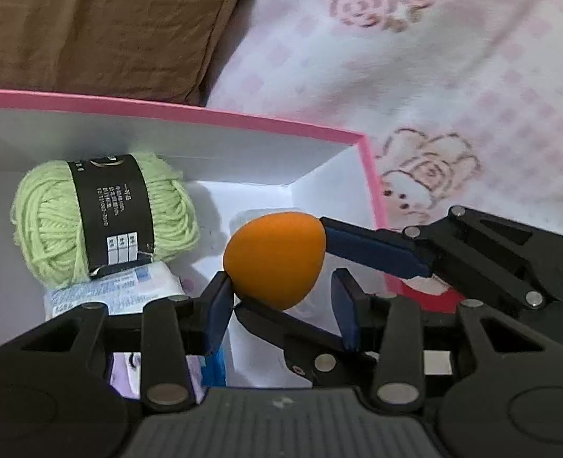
> Is the orange egg-shaped sponge located at (x=274, y=260) or is the pink pillow located at (x=459, y=38) the farther one from the camera?
The pink pillow.
> How much greater is the camera distance to the point at (x=556, y=255) than to the point at (x=400, y=443)?
0.088 metres.
> the depth at the pink box located at (x=150, y=112)?
0.194 metres.
> Camera-to-point at (x=77, y=197) range?
0.191 metres.
> Is the point at (x=1, y=134) farther from the camera than the point at (x=364, y=206), or is it the other way around?
The point at (x=364, y=206).
> The point at (x=521, y=69) is how far from the camera?
0.232 metres.
> How far is the point at (x=196, y=171) from where the picture was taken?
0.285 metres.
